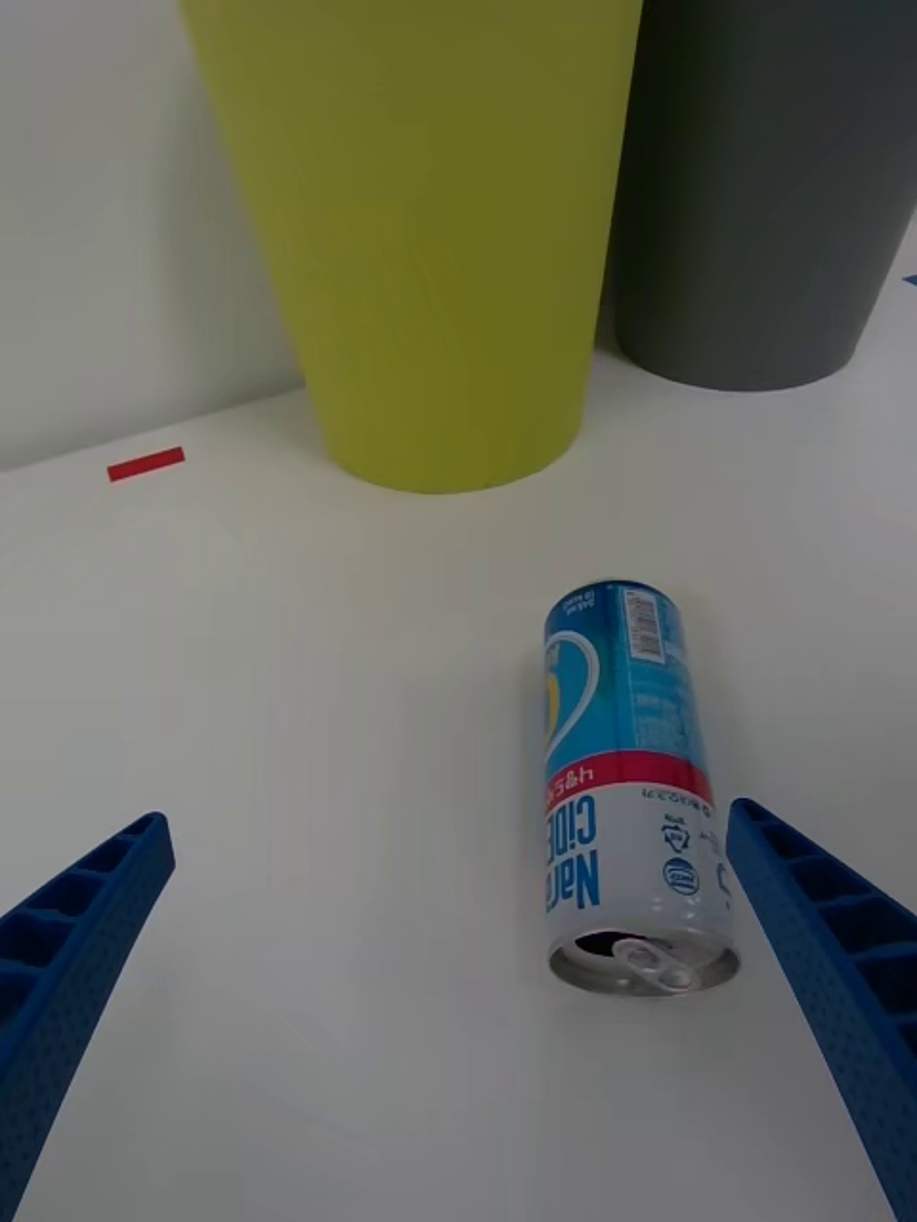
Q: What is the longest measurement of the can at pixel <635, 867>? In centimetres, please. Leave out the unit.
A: 13.6
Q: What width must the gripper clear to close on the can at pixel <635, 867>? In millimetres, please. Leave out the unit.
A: 50
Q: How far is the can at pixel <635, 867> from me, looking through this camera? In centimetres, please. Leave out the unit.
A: 20.1
